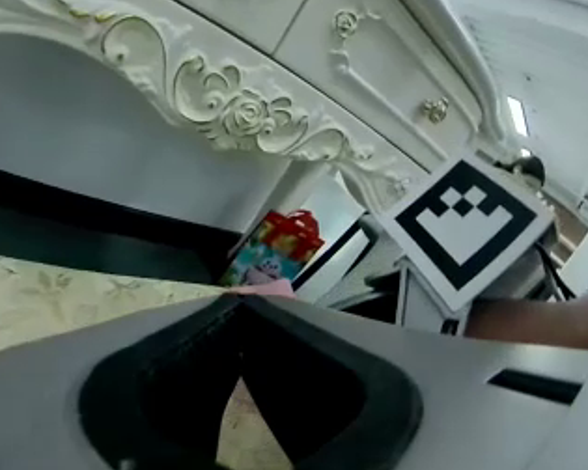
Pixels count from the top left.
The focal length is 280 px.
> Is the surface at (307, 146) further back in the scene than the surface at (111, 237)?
No.
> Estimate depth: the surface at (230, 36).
16.5 cm.
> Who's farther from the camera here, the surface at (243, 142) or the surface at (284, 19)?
The surface at (243, 142).
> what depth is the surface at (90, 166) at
54.7 cm.
